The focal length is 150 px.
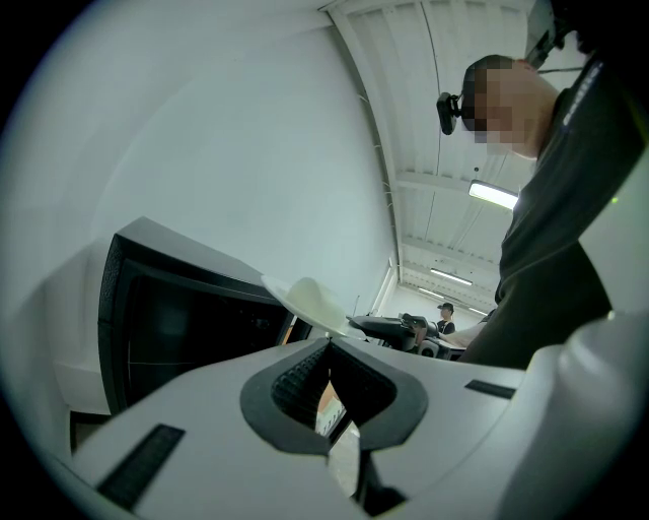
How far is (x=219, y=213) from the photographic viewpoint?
56.8 cm

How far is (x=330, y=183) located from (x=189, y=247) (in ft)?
3.552

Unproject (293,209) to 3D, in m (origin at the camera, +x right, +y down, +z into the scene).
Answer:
(-0.203, -0.313, 0.911)

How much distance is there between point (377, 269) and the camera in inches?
118.72

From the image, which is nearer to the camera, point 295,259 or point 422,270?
point 295,259

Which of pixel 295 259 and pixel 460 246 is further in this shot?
pixel 460 246

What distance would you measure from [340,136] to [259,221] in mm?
976

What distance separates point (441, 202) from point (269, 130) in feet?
8.585

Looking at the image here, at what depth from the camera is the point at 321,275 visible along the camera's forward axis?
139.2 cm

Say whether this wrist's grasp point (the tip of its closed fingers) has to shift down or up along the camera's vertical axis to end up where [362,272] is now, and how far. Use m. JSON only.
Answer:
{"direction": "down", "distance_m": 0.138}

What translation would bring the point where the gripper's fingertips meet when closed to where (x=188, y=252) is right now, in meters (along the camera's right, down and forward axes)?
(-0.257, -0.068, 0.111)

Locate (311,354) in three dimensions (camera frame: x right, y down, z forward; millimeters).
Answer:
(-9, 60, 88)

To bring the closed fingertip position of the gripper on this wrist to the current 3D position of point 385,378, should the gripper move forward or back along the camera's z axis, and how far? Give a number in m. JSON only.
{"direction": "back", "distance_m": 0.052}

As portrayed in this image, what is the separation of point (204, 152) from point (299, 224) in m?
0.662

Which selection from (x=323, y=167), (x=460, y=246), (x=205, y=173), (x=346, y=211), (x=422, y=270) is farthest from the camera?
(x=422, y=270)

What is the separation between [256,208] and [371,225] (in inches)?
67.64

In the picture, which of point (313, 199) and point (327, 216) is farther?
point (327, 216)

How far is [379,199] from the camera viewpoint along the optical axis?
83.43 inches

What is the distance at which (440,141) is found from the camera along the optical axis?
122.8cm

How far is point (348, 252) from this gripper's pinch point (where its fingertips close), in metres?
1.610

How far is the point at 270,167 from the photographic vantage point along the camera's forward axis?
2.271ft

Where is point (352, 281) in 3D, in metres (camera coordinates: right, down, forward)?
(0.354, 0.295, 2.053)

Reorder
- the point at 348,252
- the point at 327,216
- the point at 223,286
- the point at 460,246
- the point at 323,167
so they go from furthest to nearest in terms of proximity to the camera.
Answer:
the point at 460,246 → the point at 348,252 → the point at 327,216 → the point at 323,167 → the point at 223,286

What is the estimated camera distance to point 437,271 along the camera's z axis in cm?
382.5

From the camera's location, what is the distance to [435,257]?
3.619 m

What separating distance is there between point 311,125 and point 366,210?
1.214 m

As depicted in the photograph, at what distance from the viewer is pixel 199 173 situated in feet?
1.457
